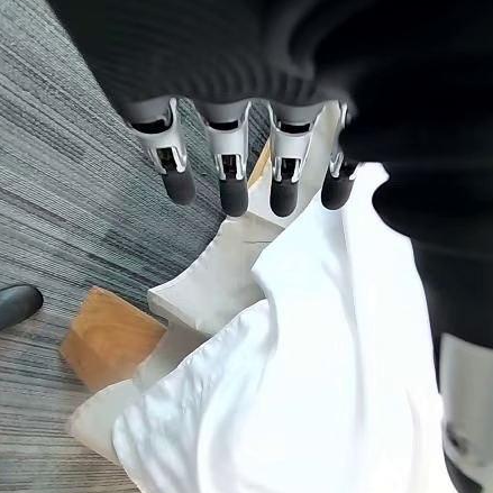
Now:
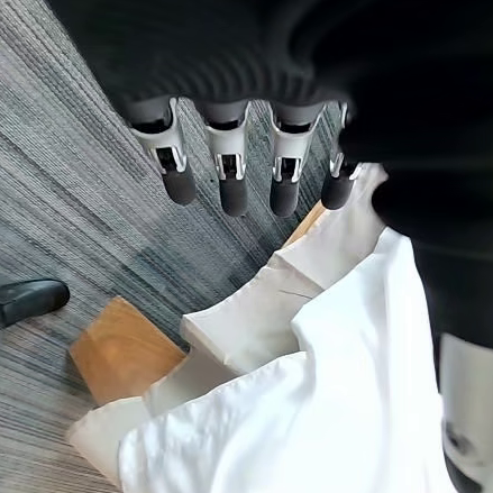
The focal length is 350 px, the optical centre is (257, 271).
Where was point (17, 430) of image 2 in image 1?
[33, 436]
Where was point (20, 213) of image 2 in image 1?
out of view
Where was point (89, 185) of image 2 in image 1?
[28, 179]
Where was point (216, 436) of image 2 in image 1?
[193, 408]
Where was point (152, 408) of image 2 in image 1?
[142, 387]
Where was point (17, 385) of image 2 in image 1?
[19, 395]
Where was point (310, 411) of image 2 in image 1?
[280, 360]
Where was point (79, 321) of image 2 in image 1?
[61, 320]
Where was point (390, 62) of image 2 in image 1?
on the gripper
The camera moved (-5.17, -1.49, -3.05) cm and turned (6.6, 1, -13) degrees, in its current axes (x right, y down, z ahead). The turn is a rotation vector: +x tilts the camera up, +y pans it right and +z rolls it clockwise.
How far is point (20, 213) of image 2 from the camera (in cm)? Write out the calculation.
In image 1: out of view, so can't triangulate
Depth: about 55.0 cm
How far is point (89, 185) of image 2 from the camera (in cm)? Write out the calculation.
In image 1: (28, 179)
Lens distortion: small
With the camera's turn undone = (28, 179) rotated by (-6.6, -1, 13) degrees = (48, 172)
Parallax in x = 48 - 89 = -41 px
Pixels from centre = 48 - 257 = -209 px
Depth = (focal length * move right - pixels from centre * move ahead) / parallax = (350 * (-5.17) - (-209) * (-3.05)) / (-41) = (-1809.5 - 637.45) / (-41) = -2446.95 / (-41) = 59.7 cm
